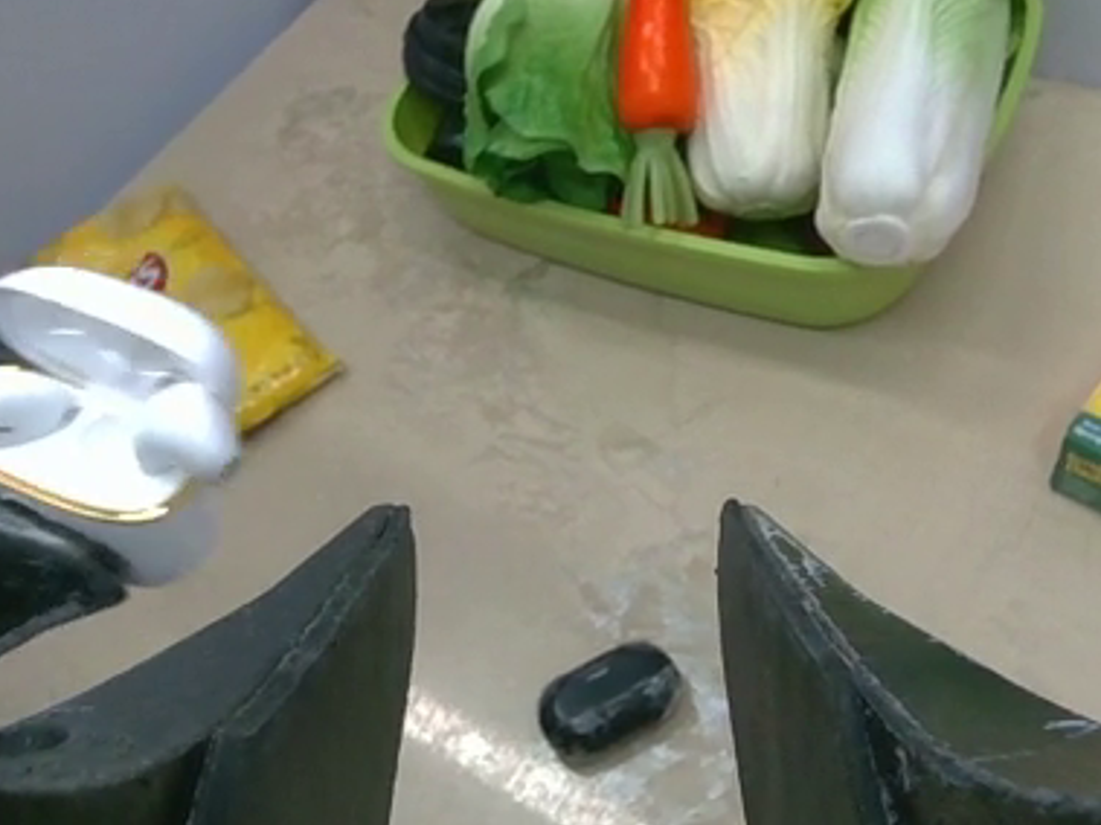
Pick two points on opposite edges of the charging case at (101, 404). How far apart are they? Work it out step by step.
Actual size ≈ 4.2 cm
Opposite edges: (54, 518), (149, 290)
Apparent size = √((149 - 54)² + (518 - 290)²) = 247 px
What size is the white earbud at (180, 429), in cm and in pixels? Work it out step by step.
Actual size ≈ 1.7 cm
Opposite edges: (135, 429), (233, 429)
Apparent size = 233 - 135 = 98 px
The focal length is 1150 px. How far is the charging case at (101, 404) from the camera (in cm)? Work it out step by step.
Depth = focal length × actual size / apparent size = 1150 × 4.2 / 247 = 19.6 cm
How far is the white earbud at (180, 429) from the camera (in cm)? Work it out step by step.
Depth = focal length × actual size / apparent size = 1150 × 1.7 / 98 = 19.9 cm
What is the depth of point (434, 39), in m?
0.68
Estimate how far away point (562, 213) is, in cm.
62.3
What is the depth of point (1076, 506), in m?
0.55
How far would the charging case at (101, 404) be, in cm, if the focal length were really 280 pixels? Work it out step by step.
Depth = focal length × actual size / apparent size = 280 × 4.2 / 247 = 4.8 cm
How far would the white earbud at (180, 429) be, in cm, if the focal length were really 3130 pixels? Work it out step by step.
Depth = focal length × actual size / apparent size = 3130 × 1.7 / 98 = 54.3 cm
